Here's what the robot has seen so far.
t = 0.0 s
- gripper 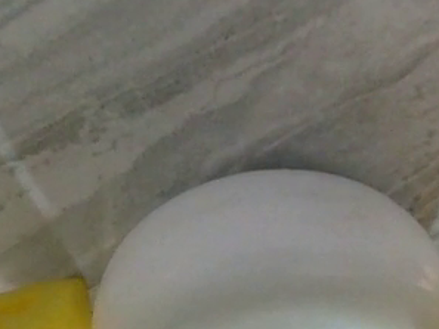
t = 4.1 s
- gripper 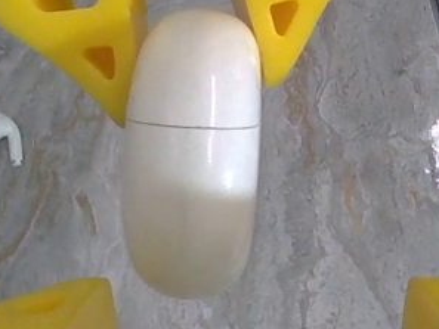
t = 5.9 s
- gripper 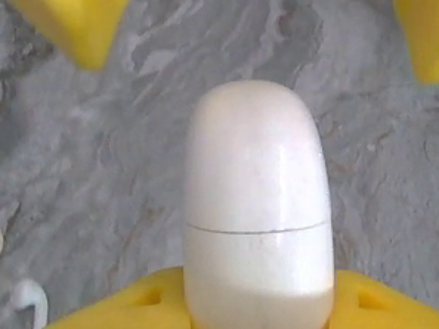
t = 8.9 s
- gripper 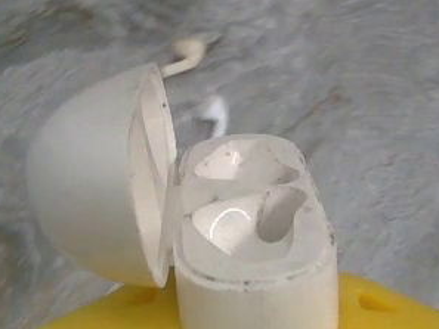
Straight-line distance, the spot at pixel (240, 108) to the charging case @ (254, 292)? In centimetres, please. 26.0 cm
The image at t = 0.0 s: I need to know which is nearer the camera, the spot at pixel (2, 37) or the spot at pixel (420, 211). the spot at pixel (2, 37)
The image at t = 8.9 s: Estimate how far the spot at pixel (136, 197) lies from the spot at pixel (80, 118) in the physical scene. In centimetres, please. 1.3 cm
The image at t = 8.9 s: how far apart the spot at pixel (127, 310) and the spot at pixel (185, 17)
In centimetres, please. 30.1 cm
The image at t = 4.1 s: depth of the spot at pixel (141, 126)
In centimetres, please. 8.4 cm
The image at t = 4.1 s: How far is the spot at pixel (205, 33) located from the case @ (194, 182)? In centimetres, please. 2.3 cm
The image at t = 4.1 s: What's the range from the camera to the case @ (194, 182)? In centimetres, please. 8.0 cm
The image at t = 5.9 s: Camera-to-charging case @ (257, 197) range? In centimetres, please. 7.1 cm
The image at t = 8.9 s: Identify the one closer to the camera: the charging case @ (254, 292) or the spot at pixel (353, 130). the charging case @ (254, 292)
